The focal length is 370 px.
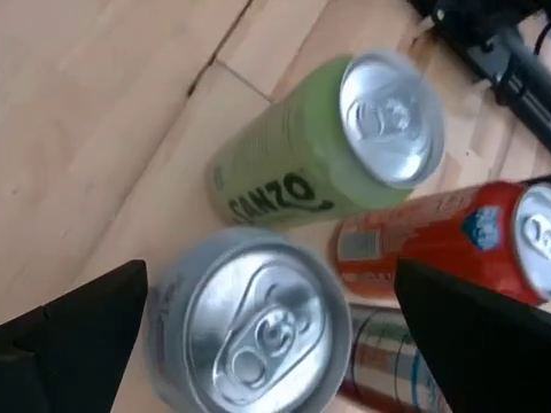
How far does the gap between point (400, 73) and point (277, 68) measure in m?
0.197

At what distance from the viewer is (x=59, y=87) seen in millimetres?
236

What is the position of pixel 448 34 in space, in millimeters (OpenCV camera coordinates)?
(194, -194, 440)

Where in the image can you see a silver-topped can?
(250, 316)

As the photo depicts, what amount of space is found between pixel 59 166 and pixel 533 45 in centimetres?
61.7

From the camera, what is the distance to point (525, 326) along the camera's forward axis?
0.226ft

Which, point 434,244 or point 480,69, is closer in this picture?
point 434,244

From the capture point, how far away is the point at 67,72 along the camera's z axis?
24.0 cm

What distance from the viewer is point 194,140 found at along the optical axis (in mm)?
269

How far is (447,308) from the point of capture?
87 mm

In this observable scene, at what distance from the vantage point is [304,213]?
177 mm

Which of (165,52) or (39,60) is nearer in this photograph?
(39,60)

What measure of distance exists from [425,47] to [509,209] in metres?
0.329

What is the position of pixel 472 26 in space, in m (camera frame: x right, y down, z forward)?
(0.222, -0.204, 0.443)

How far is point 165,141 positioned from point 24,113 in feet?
0.301

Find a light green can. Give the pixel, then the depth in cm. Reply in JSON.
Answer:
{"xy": [330, 161], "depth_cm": 14.1}

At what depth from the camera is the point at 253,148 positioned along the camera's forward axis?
184 mm

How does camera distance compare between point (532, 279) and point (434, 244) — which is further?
point (434, 244)

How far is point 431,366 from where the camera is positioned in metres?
0.095
